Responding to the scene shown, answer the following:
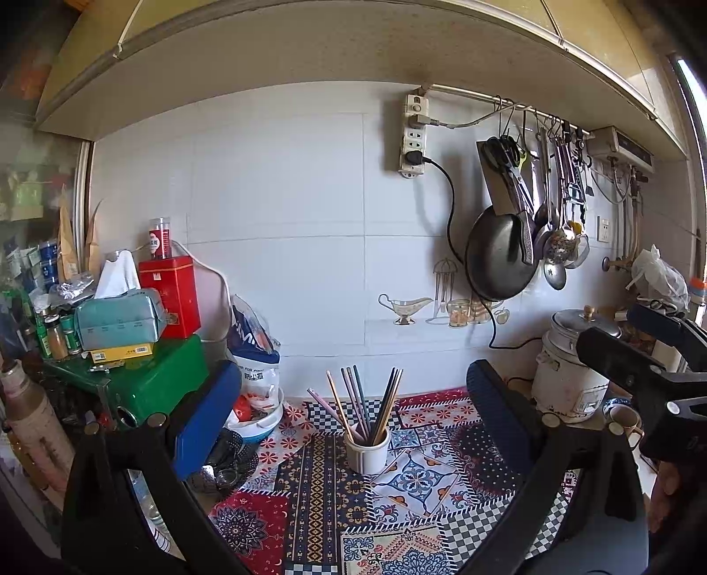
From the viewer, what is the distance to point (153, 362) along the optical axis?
42.4cm

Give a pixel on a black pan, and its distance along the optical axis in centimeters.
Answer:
(501, 261), 53.9 centimeters

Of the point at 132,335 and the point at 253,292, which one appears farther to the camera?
the point at 253,292

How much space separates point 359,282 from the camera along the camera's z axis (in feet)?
2.043

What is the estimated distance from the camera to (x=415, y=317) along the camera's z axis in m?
0.647

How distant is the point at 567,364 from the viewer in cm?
49.3

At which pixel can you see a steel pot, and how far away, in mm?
(569,367), 486 mm

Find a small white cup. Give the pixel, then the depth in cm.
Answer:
(367, 451), 43.9 cm

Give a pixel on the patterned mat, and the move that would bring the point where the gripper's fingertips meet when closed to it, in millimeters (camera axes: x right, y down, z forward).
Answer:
(406, 482), offset (106, 365, 305)

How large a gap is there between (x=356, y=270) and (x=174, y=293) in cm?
42.6

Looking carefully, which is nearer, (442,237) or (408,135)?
(408,135)

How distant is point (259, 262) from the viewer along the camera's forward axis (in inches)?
23.69

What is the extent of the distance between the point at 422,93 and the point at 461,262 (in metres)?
0.417

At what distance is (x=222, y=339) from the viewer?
2.073 feet

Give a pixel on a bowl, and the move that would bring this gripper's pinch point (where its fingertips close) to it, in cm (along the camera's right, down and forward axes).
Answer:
(262, 424), offset (-19.3, 25.9, 36.5)

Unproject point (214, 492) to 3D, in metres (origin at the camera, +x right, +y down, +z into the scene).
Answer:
(-0.259, 0.384, 0.344)

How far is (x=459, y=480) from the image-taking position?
16.62 inches

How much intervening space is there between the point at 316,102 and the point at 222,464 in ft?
2.639

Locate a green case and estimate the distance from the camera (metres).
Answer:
(146,381), 0.367 metres

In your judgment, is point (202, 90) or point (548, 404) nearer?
point (202, 90)

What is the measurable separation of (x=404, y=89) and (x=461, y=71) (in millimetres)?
152

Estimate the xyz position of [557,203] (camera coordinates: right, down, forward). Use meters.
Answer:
(0.510, -0.203, 0.519)

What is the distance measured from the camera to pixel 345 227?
59.4 centimetres
